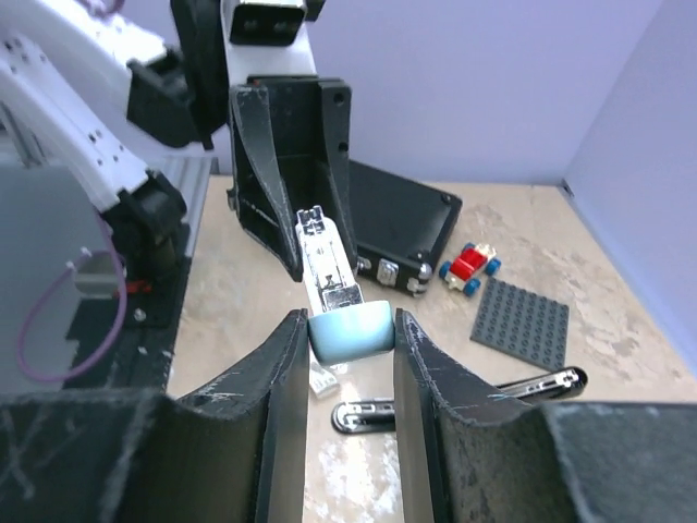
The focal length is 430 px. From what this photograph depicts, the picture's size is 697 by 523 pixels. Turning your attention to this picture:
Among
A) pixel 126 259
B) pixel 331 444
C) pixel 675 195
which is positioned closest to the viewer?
pixel 331 444

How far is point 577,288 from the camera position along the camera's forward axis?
0.692m

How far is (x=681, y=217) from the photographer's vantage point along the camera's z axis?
652 millimetres

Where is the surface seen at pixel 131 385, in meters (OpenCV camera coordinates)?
(-0.259, 0.134, 0.487)

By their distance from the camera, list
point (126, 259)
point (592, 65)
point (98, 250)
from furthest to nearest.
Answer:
point (592, 65), point (98, 250), point (126, 259)

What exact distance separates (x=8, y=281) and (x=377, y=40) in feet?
2.103

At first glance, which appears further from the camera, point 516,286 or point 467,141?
point 467,141

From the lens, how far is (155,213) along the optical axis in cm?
50.5

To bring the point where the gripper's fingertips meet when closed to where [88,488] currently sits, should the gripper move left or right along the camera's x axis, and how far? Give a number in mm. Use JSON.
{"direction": "left", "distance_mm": 18}

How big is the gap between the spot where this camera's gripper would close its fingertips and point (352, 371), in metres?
0.396

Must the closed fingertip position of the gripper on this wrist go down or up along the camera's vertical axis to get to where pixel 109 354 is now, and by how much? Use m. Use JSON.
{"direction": "down", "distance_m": 0.085}

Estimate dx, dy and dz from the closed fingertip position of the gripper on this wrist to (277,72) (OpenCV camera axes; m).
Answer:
(-0.051, -0.145, 0.127)

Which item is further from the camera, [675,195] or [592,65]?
[592,65]

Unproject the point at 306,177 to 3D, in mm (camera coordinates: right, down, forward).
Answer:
(-37, -66, 311)

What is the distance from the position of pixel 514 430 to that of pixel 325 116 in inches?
10.72

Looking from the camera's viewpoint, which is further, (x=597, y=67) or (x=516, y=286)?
(x=597, y=67)

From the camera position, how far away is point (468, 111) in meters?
0.798

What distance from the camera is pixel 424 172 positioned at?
0.886 metres

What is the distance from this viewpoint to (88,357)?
499 mm

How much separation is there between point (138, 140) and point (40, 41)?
0.414 meters

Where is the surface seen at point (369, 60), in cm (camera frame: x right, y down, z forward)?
(2.1, -34.6, 70.9)

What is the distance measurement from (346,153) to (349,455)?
32.9 centimetres

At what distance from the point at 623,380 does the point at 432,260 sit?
0.303 meters

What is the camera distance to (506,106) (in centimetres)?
79.8

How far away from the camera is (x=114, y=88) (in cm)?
37.0

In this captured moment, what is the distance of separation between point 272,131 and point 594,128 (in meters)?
0.789

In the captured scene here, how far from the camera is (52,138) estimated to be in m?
0.452
